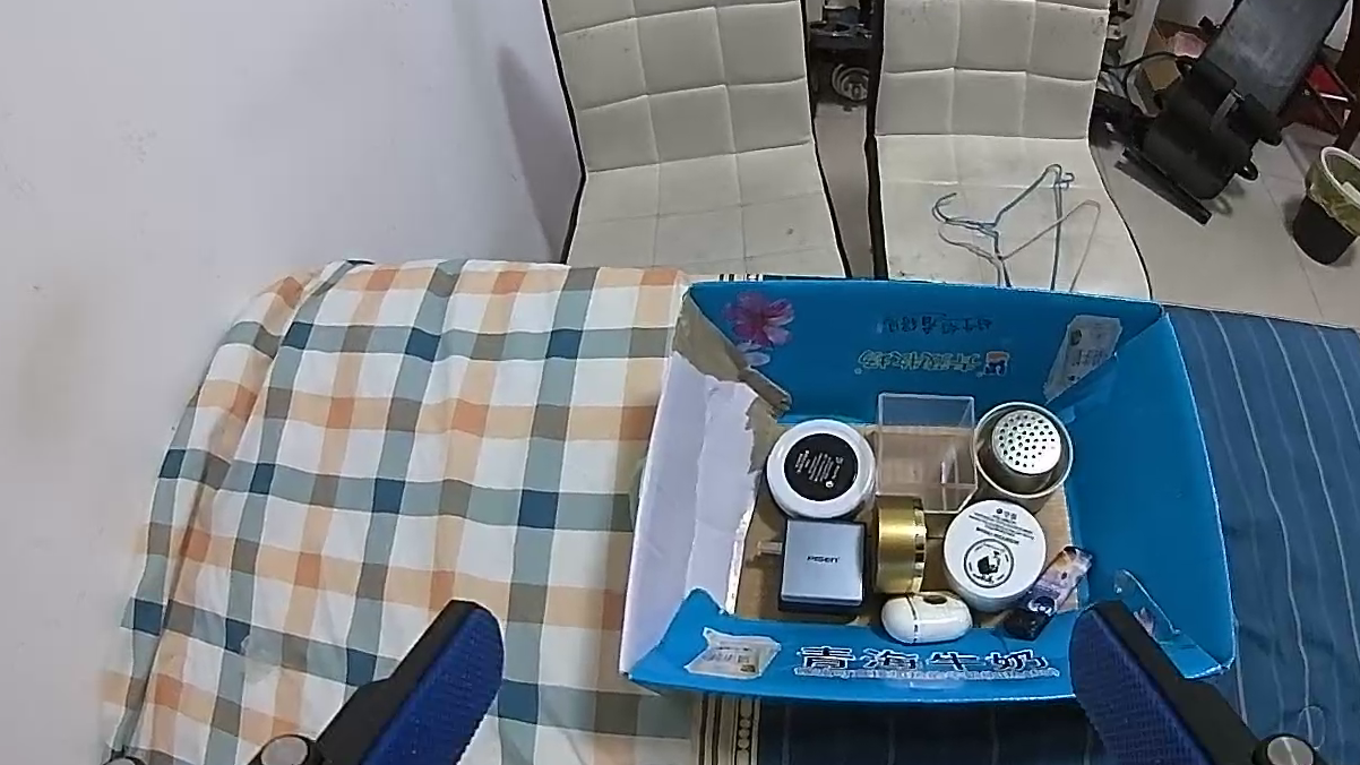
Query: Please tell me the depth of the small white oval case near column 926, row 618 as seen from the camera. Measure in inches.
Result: 16 inches
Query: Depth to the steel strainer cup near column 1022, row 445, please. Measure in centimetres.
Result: 44 centimetres
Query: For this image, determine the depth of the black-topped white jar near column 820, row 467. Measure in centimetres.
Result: 48 centimetres
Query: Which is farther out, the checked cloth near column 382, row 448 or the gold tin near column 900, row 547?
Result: the checked cloth
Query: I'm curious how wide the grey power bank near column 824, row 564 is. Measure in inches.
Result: 2 inches
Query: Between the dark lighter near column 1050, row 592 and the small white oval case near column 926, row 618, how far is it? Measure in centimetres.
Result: 9 centimetres
